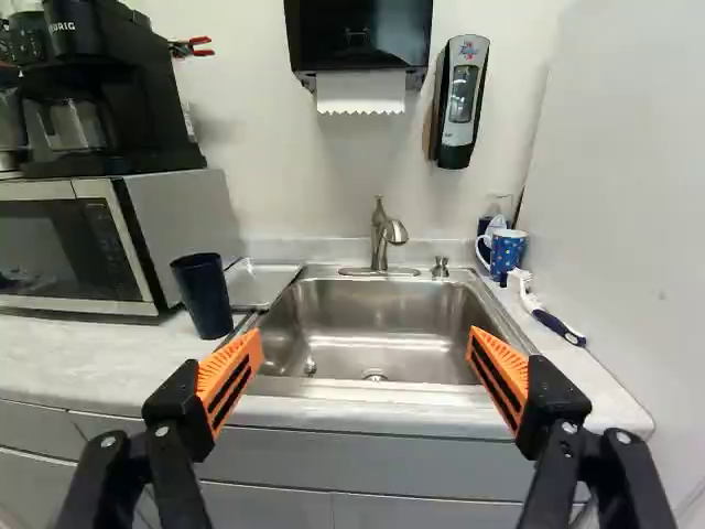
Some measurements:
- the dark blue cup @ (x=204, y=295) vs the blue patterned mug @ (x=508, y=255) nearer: the dark blue cup
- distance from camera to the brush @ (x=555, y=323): 0.551 meters
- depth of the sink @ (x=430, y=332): 0.832 meters
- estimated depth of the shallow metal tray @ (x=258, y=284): 0.781 meters
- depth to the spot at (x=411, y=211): 0.875 meters
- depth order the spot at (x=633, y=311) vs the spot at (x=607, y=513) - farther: the spot at (x=633, y=311)
